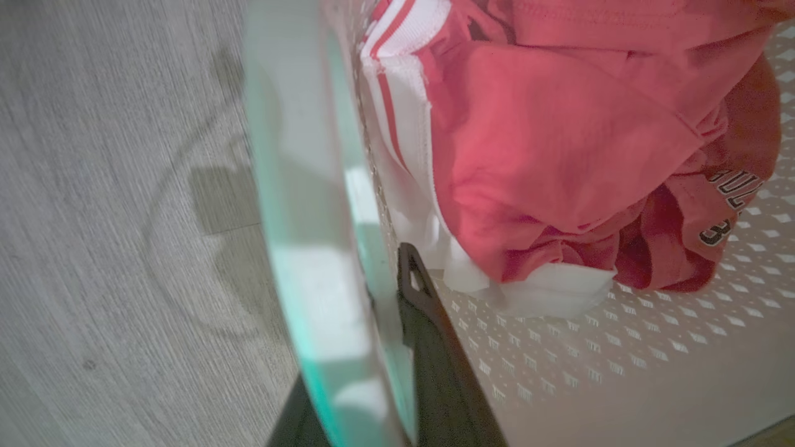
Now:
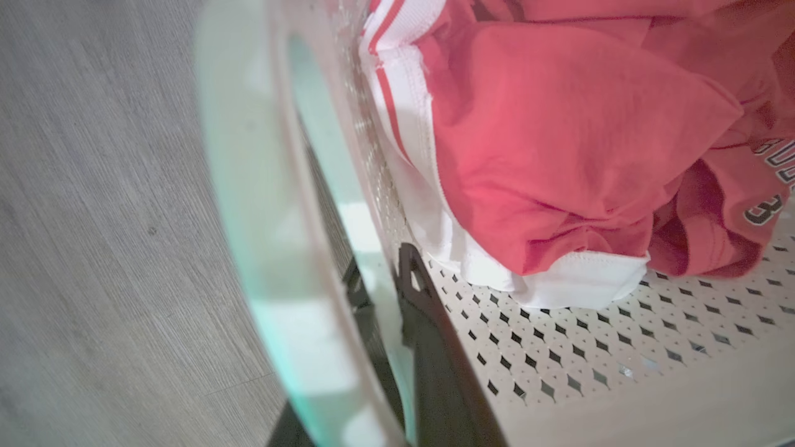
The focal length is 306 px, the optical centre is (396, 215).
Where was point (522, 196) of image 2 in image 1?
moved
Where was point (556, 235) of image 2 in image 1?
moved
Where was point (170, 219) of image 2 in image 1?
[117, 353]
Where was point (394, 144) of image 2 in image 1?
moved
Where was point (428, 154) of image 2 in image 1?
moved
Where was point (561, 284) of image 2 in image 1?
moved
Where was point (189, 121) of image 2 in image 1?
[155, 220]
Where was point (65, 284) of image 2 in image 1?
out of view
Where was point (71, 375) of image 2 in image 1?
out of view
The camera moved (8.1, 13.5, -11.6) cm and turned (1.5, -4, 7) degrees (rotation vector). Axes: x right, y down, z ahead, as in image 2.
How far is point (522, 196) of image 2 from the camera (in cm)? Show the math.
In image 1: it moved, so can't triangulate
Estimated depth: about 14.8 cm
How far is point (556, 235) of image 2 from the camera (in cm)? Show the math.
In image 1: it moved, so can't triangulate
Estimated depth: about 16.4 cm
